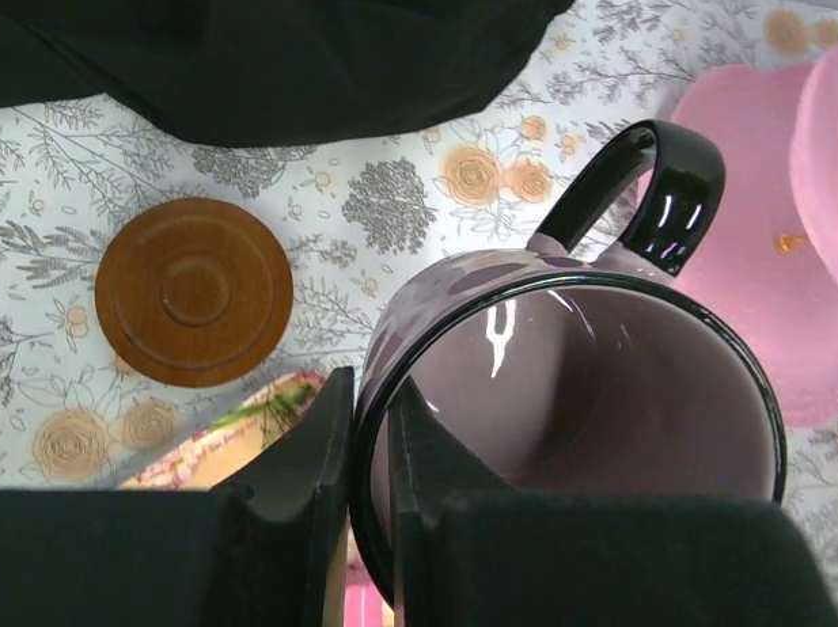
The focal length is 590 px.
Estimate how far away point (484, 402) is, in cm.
16.3
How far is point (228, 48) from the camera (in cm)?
29.4
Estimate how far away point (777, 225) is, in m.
0.419
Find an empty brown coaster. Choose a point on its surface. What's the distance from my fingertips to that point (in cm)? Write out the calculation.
Where the fingertips would meet: pixel (374, 381), depth: about 14.9 cm
Empty brown coaster: pixel (194, 291), depth: about 33.4 cm
Forward = object depth - fingertip depth = 33.4 - 14.9 = 18.5 cm
Right of the fingertips: about -10.6 cm
Down from the fingertips: about -2.8 cm
Straight-line distance = sqrt(forward^2 + right^2 + down^2) = sqrt(18.5^2 + (-10.6)^2 + (-2.8)^2) = 21.5 cm
